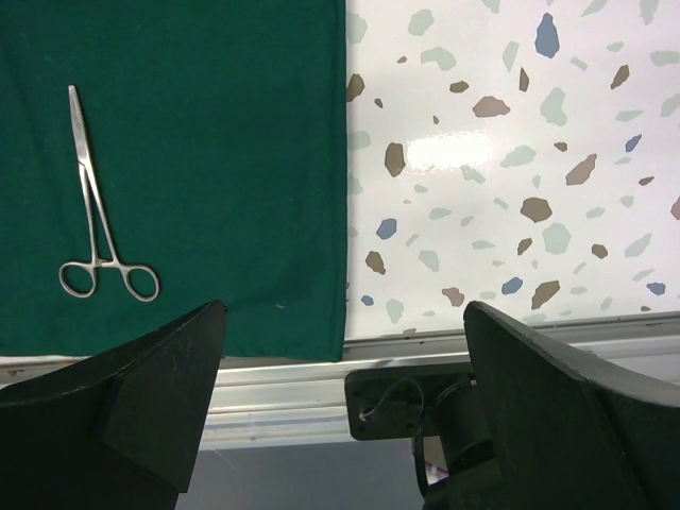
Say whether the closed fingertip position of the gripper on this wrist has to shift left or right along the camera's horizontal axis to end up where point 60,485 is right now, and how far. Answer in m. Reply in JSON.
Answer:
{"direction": "left", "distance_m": 0.045}

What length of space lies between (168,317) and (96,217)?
84 millimetres

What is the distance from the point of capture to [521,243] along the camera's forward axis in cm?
28.0

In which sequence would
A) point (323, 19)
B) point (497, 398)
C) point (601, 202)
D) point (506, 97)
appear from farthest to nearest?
point (601, 202), point (506, 97), point (323, 19), point (497, 398)

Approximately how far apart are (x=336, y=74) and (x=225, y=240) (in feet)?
0.408

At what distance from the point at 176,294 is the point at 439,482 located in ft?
0.693

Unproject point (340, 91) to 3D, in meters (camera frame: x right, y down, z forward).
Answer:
(-0.004, -0.094, 0.230)

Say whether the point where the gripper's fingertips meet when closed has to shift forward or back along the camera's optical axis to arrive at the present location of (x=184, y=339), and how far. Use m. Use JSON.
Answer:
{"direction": "back", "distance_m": 0.037}

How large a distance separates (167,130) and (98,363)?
0.190 m

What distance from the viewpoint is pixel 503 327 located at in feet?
0.372

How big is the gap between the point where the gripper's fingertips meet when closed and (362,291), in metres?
0.148

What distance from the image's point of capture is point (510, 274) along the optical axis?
29.1 cm

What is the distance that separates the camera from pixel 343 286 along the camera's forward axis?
28.7 cm

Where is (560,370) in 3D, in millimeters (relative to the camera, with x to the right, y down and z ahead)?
(43, 22, 84)

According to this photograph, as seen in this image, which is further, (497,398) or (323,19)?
(323,19)

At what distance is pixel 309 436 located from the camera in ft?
1.184

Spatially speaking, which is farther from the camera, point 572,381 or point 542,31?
point 542,31

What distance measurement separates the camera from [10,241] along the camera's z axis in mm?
274

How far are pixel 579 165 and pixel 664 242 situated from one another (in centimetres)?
8.9

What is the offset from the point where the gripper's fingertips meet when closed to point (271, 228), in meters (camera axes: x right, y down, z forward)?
(-0.048, -0.039, 0.121)

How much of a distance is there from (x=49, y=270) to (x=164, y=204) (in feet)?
0.329

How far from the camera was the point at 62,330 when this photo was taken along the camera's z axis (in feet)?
1.003

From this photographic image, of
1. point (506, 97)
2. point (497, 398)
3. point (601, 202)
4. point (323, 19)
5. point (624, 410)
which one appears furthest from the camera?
point (601, 202)

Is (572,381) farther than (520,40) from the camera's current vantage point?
No

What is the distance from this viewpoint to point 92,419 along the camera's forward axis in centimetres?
7.2

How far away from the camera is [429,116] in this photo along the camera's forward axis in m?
0.242

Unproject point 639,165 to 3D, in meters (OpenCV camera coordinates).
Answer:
(0.179, -0.060, 0.255)
